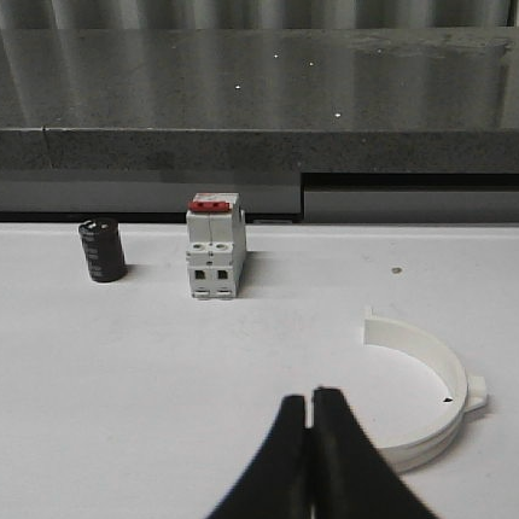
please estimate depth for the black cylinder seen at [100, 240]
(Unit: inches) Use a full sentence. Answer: In camera coordinates, the black cylinder seen at [100, 240] has a depth of 18.7 inches.
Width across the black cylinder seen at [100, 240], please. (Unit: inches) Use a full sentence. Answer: The estimated width of the black cylinder seen at [100, 240] is 1.1 inches.
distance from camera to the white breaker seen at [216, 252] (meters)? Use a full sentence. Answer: The white breaker seen at [216, 252] sits 0.450 meters from the camera.
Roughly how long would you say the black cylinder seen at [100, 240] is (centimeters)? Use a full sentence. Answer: The estimate for the length of the black cylinder seen at [100, 240] is 5.2 centimeters.
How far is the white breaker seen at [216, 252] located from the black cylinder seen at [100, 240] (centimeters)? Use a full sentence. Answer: Measured point to point, the white breaker seen at [216, 252] and the black cylinder seen at [100, 240] are 9.9 centimeters apart.
